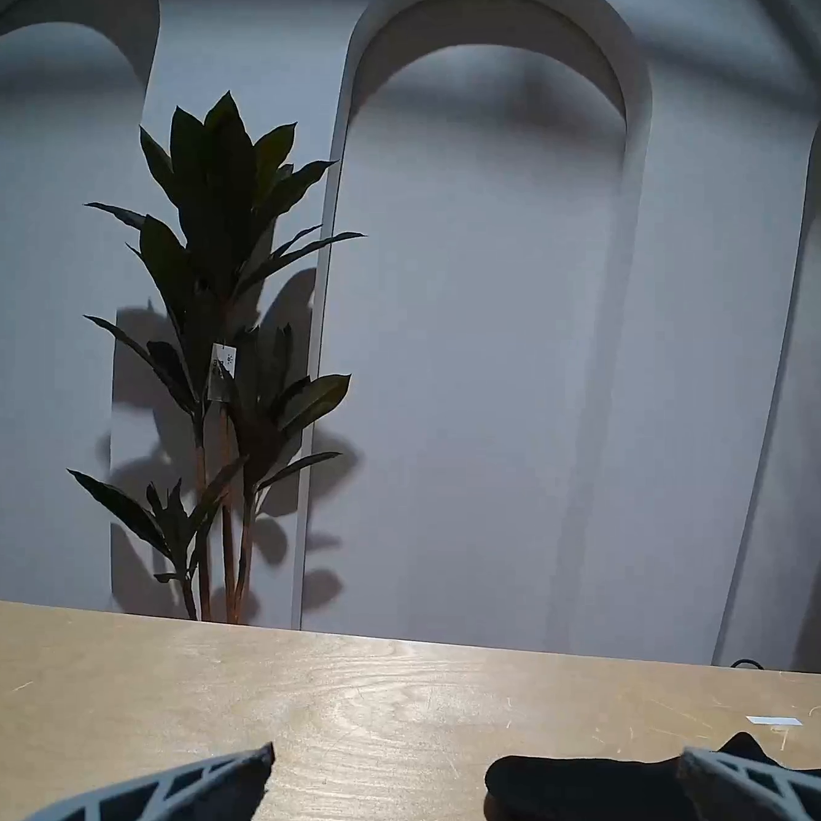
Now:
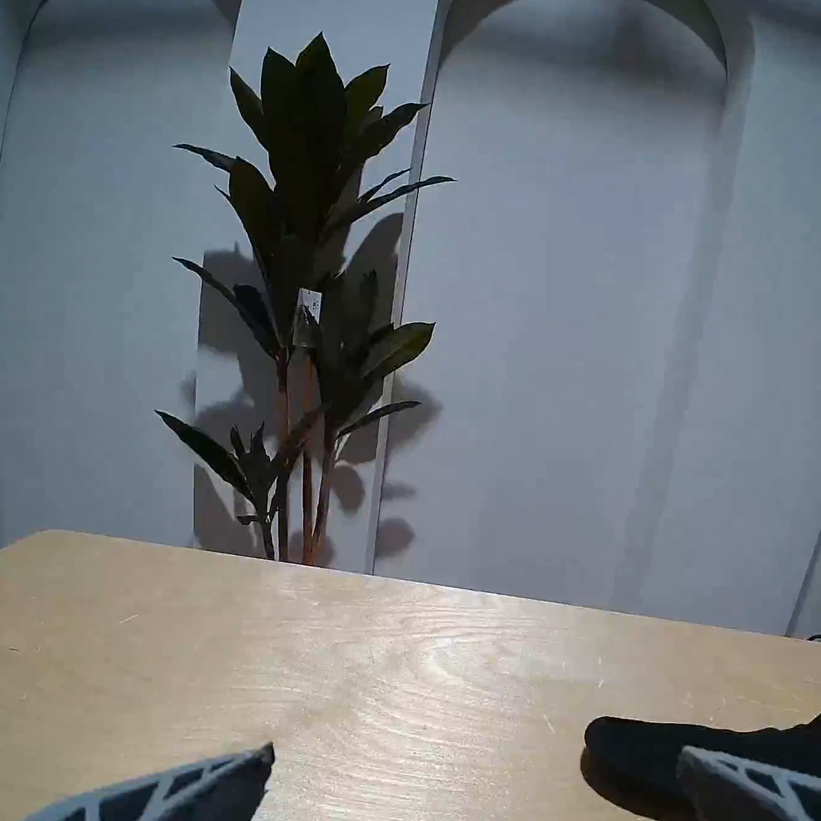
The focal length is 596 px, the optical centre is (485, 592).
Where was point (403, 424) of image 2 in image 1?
[325, 475]
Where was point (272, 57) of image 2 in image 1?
[181, 116]
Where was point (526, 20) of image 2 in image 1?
[434, 76]
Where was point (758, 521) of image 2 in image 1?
[678, 553]
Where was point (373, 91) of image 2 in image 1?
[281, 148]
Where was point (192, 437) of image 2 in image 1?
[107, 495]
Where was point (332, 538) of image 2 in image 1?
[256, 592]
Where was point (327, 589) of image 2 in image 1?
[232, 645]
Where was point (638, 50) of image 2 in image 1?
[541, 104]
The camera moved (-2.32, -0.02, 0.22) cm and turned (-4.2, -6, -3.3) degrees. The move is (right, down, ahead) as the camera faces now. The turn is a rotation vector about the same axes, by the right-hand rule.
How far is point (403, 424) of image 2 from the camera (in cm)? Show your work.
Same point in image 1: (325, 475)
Lens distortion: small
Corrected for the turn = (325, 475) rotated by (4.2, 6, 3.3) degrees = (396, 425)
Shift in x = 396 − 403 = -7 px, too small to triangulate
Depth ≈ 175.4 cm
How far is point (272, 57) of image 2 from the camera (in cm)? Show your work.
Same point in image 1: (181, 116)
Lens distortion: too large to triangulate
Depth ≈ 94.2 cm
